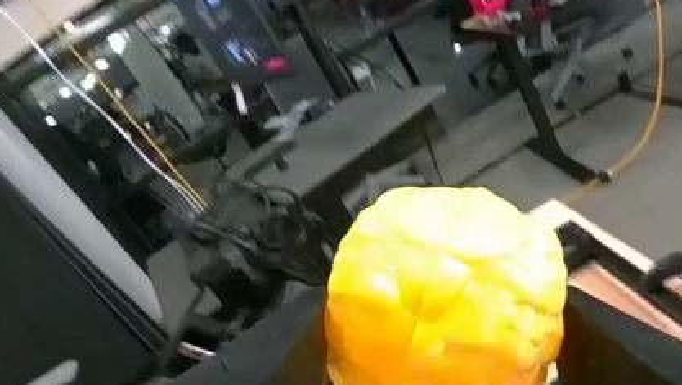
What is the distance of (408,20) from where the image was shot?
3.529 meters

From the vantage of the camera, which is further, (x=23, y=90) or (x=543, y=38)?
(x=23, y=90)

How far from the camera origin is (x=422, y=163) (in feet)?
11.876

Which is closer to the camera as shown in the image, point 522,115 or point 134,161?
point 522,115

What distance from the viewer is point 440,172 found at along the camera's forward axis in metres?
3.406

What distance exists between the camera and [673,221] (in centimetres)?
185.1

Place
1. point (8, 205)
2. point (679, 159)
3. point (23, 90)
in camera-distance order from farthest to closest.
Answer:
1. point (23, 90)
2. point (8, 205)
3. point (679, 159)

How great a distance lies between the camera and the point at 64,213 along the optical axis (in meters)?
3.374

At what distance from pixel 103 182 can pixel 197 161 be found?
2.089 feet

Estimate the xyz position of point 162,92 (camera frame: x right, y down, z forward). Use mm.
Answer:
(-1147, -646, 3632)

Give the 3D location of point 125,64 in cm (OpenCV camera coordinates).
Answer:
(-135.3, -80.4, 355.8)

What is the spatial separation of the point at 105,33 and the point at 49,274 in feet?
4.898

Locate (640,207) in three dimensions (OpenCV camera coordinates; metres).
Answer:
(1.210, 0.058, 2.028)

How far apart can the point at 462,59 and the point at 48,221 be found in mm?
3050

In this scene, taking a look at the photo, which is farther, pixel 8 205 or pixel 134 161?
pixel 134 161

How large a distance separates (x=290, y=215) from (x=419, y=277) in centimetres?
72.4

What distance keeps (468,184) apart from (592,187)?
2.742 ft

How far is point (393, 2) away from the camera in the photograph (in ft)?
12.143

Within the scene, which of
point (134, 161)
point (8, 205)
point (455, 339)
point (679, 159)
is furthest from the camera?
point (134, 161)

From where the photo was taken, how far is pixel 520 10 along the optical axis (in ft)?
7.630

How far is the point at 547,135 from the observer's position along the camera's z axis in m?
2.708

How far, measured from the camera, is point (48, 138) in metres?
3.490

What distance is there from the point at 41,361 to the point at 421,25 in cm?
322.6
